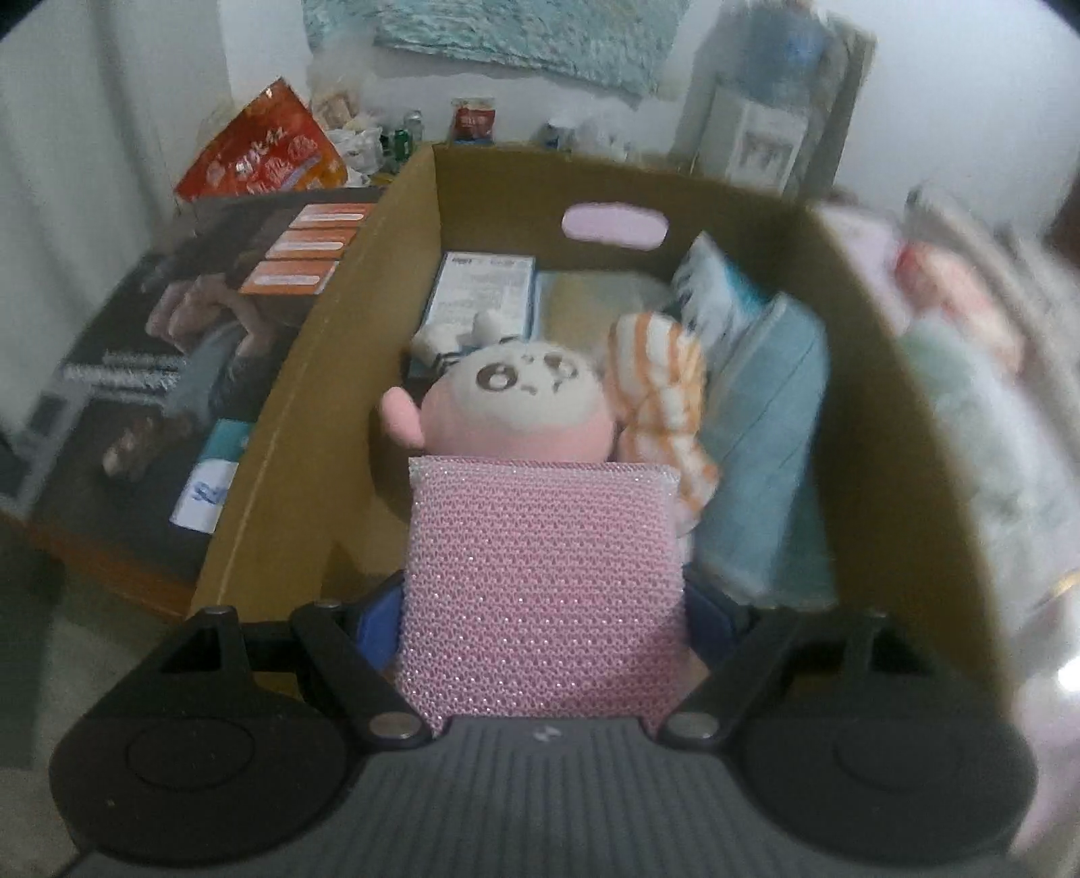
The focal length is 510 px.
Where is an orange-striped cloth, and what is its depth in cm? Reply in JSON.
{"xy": [665, 398], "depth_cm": 24.4}
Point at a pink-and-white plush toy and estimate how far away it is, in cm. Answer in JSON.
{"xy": [513, 398], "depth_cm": 22.8}
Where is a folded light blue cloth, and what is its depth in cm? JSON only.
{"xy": [763, 458], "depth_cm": 24.4}
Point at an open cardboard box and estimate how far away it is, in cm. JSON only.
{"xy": [318, 377], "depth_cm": 19.1}
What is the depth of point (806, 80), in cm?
115.3
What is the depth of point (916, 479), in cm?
19.7
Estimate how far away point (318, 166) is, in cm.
116.4
